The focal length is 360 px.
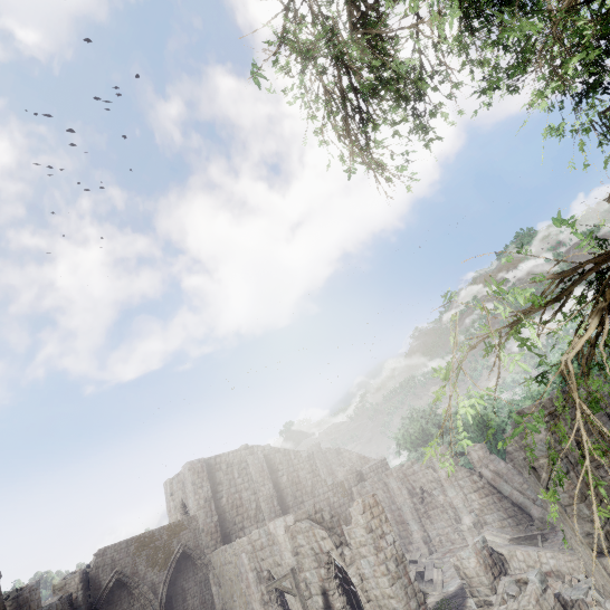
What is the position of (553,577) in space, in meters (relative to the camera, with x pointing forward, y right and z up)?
(14.14, 9.26, -10.19)

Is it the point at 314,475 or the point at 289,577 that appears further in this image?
the point at 314,475

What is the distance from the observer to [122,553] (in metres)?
20.8

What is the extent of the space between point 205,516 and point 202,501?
98cm

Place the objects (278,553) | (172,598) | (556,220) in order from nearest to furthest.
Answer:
1. (556,220)
2. (278,553)
3. (172,598)

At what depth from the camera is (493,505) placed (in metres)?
24.5

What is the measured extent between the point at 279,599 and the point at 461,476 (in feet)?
47.6

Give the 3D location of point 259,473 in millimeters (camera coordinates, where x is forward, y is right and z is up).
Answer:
(28831, -3744, -13446)

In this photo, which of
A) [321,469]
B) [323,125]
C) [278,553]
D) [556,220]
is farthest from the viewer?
[321,469]

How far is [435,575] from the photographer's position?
21.1 m

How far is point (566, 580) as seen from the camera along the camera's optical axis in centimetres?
1343

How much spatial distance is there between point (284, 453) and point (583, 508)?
2170cm

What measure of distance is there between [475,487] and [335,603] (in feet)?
46.6

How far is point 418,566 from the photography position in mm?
22756

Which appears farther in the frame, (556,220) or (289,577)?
(289,577)

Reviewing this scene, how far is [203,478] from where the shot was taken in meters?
26.3

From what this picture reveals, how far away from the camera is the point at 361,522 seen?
14.1 m

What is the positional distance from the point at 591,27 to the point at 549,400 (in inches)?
839

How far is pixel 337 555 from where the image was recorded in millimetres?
15369

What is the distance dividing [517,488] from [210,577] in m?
20.2

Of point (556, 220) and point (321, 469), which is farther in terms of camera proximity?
point (321, 469)

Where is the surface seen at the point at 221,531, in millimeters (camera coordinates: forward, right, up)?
(25251, -5948, -15865)

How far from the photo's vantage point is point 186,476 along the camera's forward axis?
26342 millimetres
